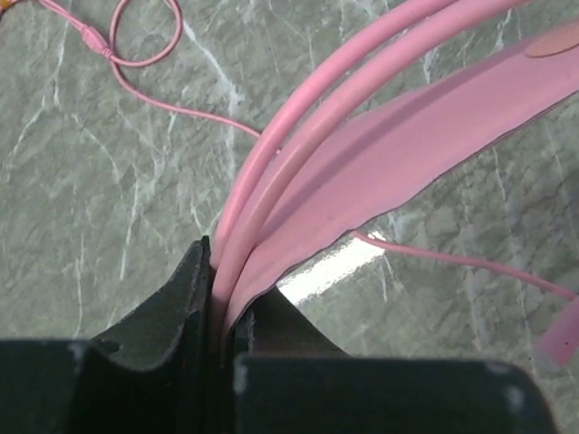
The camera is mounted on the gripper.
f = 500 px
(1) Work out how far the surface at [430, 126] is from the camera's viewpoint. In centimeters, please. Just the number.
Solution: 9.4
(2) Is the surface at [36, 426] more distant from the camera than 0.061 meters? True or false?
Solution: False.
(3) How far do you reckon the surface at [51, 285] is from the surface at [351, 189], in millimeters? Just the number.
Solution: 410
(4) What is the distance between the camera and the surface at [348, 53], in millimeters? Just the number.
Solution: 108
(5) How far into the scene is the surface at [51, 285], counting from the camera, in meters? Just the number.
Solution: 0.433
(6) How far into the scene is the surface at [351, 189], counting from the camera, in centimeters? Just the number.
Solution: 9.4
